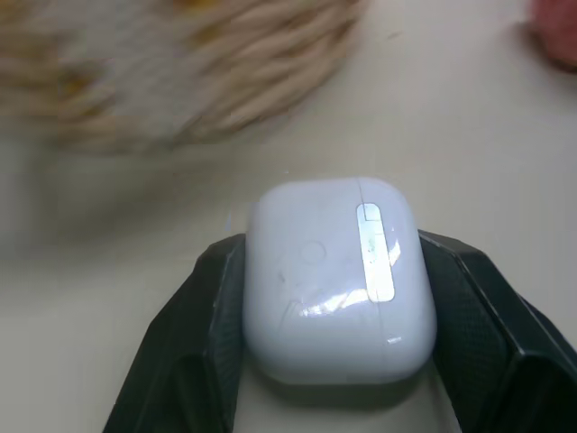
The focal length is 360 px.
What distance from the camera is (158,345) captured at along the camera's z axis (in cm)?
6.2

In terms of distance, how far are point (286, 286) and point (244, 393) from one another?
0.030m

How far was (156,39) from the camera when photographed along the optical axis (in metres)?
0.093

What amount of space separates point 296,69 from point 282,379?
9.9 centimetres

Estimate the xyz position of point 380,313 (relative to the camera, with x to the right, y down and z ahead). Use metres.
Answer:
(0.020, 0.020, 0.073)

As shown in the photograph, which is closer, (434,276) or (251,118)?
(434,276)

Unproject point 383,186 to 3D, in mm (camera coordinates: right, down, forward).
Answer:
(26, -8, 94)

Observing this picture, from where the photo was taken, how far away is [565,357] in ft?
0.184

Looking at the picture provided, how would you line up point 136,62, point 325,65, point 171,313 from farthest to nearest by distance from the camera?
point 325,65, point 136,62, point 171,313

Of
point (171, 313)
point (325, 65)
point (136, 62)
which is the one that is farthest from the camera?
point (325, 65)

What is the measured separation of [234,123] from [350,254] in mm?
70

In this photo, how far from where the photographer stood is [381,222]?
0.284ft

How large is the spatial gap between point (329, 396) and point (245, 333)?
27mm

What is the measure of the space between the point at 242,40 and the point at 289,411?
0.331ft

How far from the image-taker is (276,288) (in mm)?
79

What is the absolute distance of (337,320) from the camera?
73 millimetres

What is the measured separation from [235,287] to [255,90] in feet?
0.235

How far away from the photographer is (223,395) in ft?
0.208

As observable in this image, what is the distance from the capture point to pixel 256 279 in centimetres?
8.2

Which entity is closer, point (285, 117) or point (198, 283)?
point (198, 283)

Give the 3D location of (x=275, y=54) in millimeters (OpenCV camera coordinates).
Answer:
(-3, -52, 114)

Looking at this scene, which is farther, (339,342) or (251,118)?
(251,118)

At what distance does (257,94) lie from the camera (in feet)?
0.400
